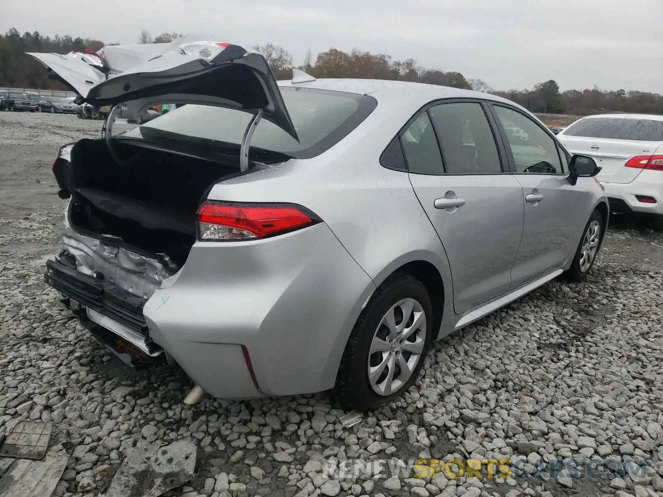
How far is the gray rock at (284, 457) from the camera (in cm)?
223.6
